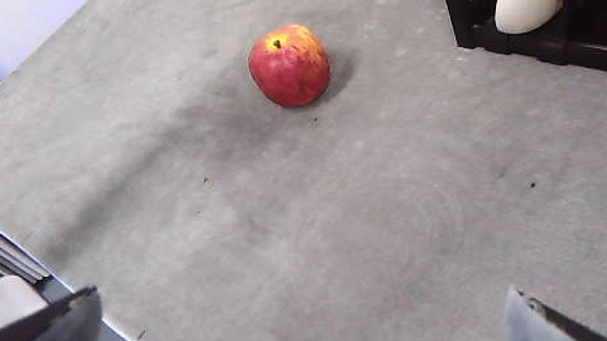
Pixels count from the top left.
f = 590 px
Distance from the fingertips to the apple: 422 mm.
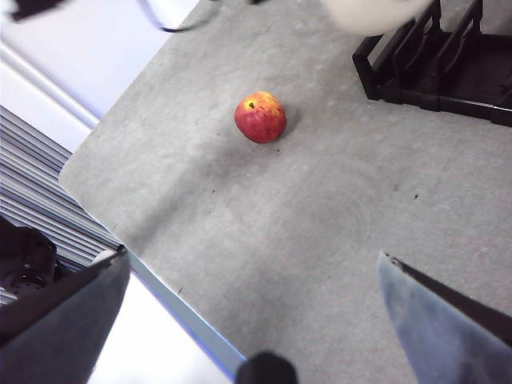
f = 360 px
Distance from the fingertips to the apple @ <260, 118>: 404 mm.
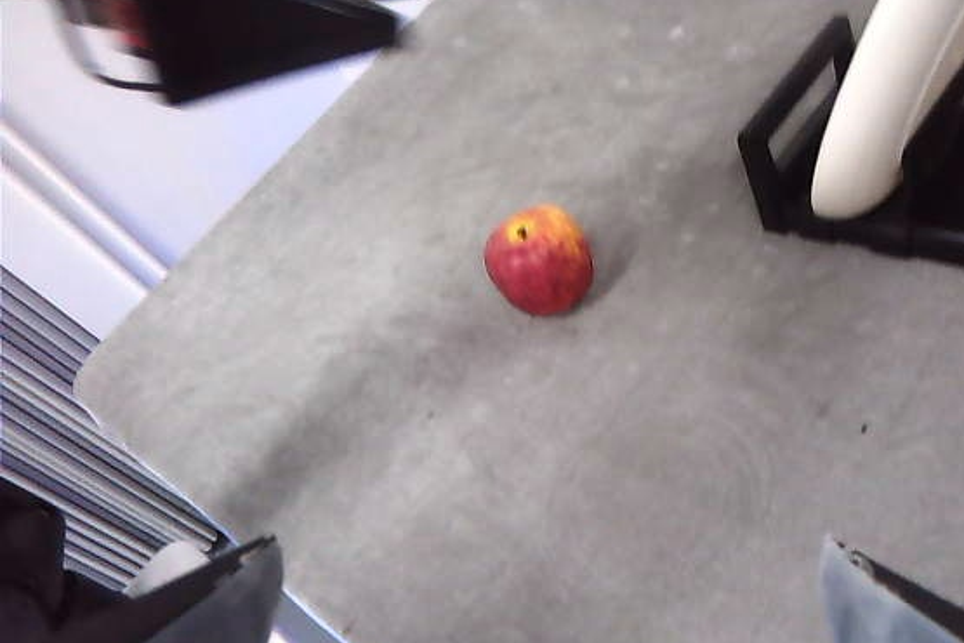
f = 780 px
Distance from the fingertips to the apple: 417 mm.
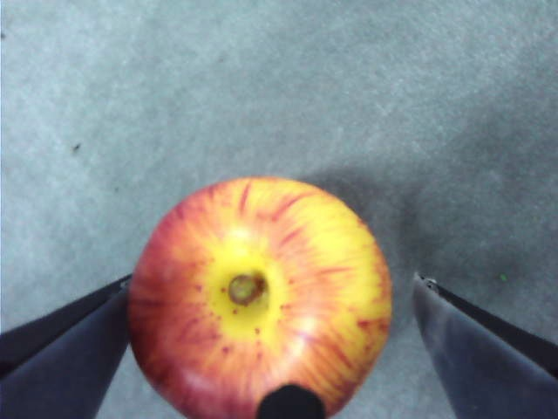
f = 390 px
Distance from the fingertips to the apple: 45 mm.
